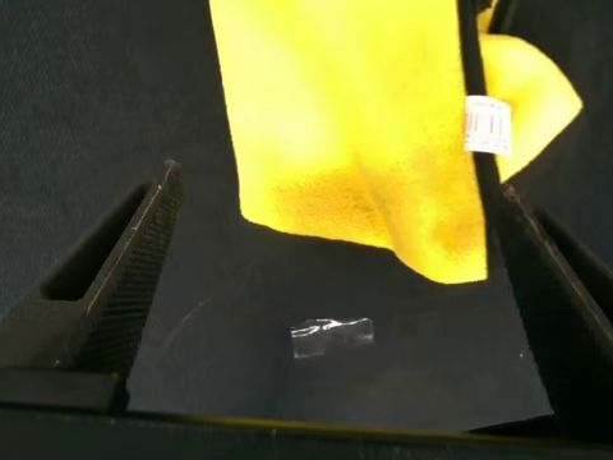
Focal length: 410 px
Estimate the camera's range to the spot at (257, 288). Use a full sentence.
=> The range from the camera to the spot at (257, 288) is 273 millimeters.
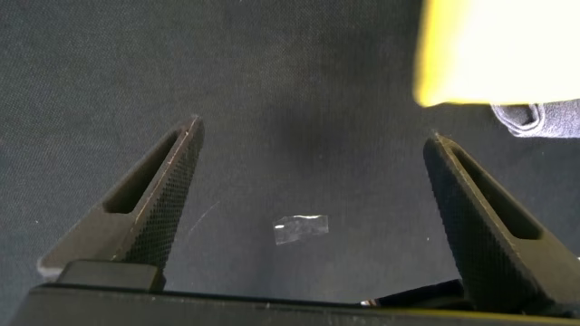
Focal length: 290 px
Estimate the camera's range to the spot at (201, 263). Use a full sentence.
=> The range from the camera to the spot at (201, 263) is 321 millimeters.
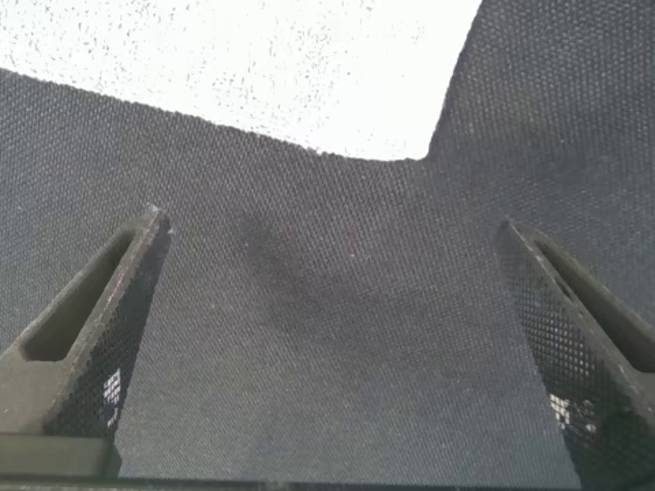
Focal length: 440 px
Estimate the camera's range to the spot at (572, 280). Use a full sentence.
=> The range from the camera to the spot at (572, 280) is 107 millimeters.
